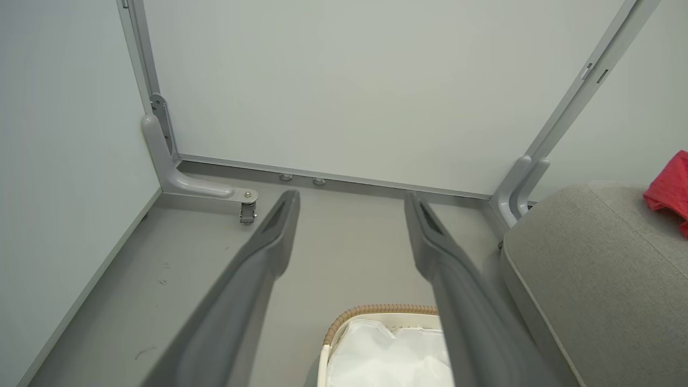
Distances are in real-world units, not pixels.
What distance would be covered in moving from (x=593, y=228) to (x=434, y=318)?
0.326 metres

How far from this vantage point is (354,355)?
0.415 metres

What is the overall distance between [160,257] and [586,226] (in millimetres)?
873

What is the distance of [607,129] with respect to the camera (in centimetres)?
70.8

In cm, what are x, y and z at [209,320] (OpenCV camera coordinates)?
(-3.3, 2.8, 6.2)

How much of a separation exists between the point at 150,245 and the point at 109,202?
0.186 m

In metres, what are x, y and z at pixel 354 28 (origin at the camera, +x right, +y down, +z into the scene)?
(0.016, -0.374, 0.539)

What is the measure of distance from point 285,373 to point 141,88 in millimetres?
608

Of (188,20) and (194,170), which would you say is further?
(194,170)

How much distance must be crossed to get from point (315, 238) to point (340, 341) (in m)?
0.336

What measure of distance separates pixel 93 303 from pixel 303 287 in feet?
1.353

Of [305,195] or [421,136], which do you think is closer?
[421,136]

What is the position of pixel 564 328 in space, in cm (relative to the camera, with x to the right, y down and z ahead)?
(39.5, 22.6, 45.3)

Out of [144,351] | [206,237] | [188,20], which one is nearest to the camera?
[144,351]

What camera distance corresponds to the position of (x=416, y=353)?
435 mm

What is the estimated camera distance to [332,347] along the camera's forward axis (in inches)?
14.80

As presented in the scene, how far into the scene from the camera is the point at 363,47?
0.564m

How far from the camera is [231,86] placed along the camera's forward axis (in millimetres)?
606

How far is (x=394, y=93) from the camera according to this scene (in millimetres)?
634

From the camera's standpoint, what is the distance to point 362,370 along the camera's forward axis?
1.353ft

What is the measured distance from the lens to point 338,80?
609mm

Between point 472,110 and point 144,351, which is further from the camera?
point 472,110

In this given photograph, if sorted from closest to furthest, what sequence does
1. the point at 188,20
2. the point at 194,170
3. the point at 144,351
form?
the point at 144,351
the point at 188,20
the point at 194,170
